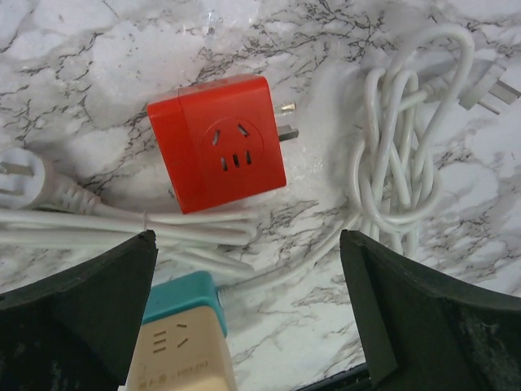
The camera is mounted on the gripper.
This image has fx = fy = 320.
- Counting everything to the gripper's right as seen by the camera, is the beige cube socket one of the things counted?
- No.
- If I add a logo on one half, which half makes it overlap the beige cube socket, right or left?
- Left.
